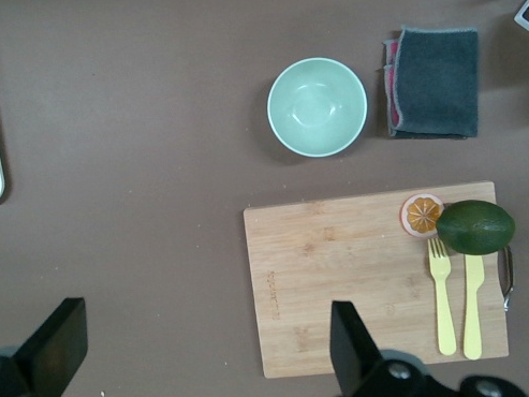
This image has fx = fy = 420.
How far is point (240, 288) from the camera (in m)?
0.579
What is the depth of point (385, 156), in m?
0.554
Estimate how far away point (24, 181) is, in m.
0.590
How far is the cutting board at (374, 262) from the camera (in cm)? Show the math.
Physical size ~ 21.0 cm
Opposite edges: (368, 195), (383, 348)
Apparent size = sqrt((383 - 368)**2 + (348 - 195)**2) = 154 px
Distance = focal length * physical size / apparent size = 420 * 21.0 / 154 = 57.3 cm
